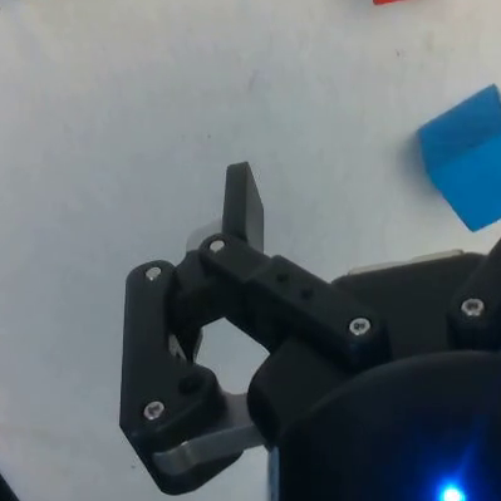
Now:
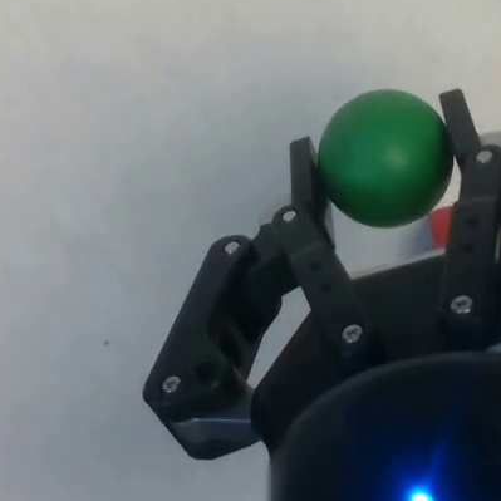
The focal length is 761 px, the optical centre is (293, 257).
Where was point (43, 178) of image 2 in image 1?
out of view
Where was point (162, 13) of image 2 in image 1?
out of view
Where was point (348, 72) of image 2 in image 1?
out of view
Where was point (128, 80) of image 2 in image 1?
out of view
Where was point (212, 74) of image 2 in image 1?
out of view
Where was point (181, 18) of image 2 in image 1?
out of view
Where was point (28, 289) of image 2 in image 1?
out of view
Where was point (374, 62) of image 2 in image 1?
out of view
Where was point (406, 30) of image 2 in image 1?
out of view
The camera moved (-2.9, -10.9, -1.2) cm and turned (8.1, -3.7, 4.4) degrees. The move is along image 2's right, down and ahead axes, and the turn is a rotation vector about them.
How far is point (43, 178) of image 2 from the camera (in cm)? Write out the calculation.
Same point in image 1: out of view, so can't triangulate
Depth by eye: about 39.0 cm
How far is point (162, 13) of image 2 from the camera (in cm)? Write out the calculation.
Same point in image 1: out of view, so can't triangulate
Depth by eye: about 34.4 cm
